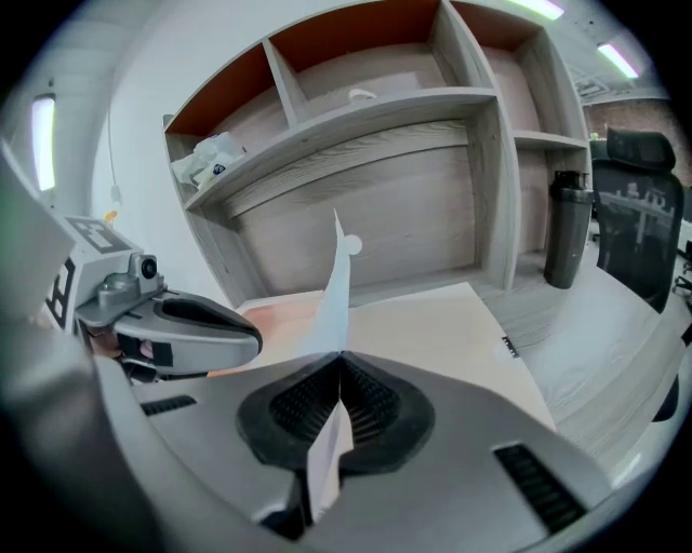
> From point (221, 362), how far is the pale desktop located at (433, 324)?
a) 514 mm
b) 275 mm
b) 275 mm
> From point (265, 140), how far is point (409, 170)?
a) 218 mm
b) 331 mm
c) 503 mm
b) 331 mm
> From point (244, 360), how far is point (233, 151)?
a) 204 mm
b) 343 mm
b) 343 mm
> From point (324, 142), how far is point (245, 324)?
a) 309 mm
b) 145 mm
a) 309 mm
